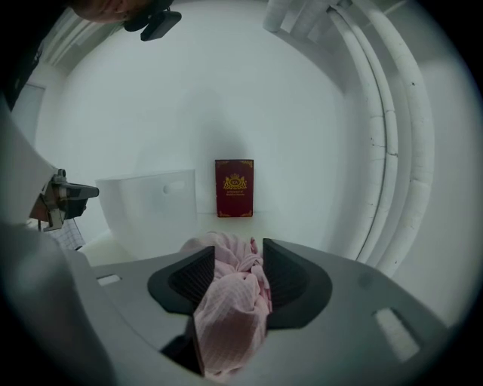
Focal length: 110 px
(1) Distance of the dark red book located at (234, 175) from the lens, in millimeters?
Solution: Its depth is about 499 millimeters.
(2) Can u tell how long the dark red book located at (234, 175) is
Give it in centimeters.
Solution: I'd say 26.6 centimeters.
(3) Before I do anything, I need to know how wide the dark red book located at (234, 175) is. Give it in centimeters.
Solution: Roughly 16.9 centimeters.
